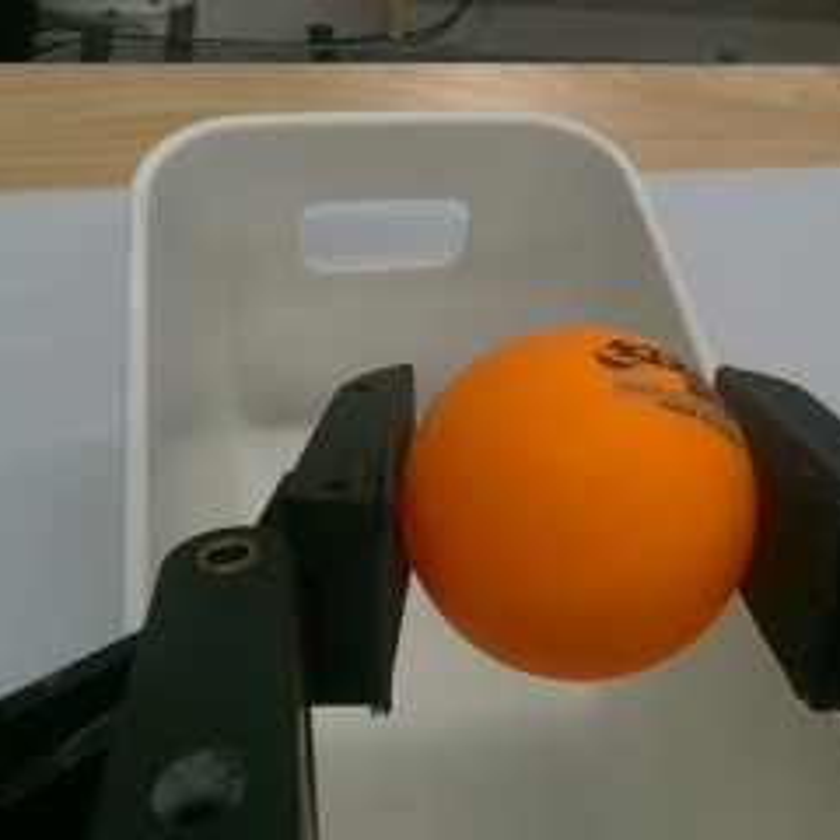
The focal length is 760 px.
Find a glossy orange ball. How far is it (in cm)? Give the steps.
Position in the image: (579, 495)
Opposite edges: (455, 377), (704, 627)
Size in the image = √((704 - 455)² + (627 - 377)²) = 353 px
Real size ≈ 4.0 cm
Distance from the camera = focal length × real size / size in the image = 760 × 4.0 / 353 = 8.6 cm
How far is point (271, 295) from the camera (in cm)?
19.0
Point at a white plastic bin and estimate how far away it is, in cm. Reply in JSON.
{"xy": [204, 330], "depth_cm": 17.9}
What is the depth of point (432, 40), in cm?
149.8
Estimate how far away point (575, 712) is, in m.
0.192
